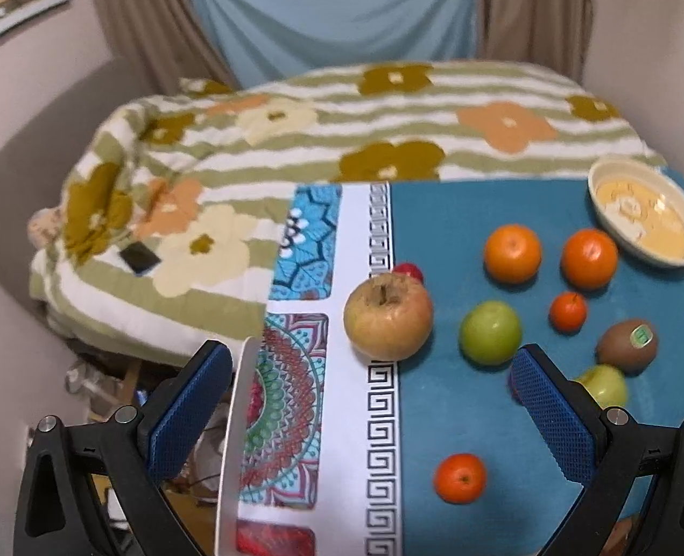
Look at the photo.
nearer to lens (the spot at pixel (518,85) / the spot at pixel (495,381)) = the spot at pixel (495,381)
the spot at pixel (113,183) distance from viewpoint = 751 mm
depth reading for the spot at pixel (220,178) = 850 mm
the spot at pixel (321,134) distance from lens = 884 mm
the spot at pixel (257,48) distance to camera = 1281 mm
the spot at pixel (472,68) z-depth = 980 mm
